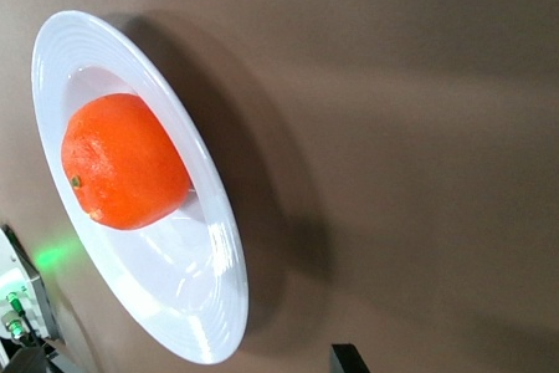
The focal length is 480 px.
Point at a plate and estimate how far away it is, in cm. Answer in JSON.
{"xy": [193, 300], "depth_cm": 29.1}
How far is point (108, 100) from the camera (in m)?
0.25
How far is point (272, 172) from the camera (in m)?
0.22
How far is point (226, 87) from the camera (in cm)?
22.5
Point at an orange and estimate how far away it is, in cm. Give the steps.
Location: (123, 159)
Endpoints: (87, 105), (153, 221)
Apparent span = sqrt((153 - 87)^2 + (221 - 105)^2) = 133 px
Actual span ≈ 7.1 cm
Depth = focal length * actual span / apparent span = 480 * 7.1 / 133 = 25.6 cm
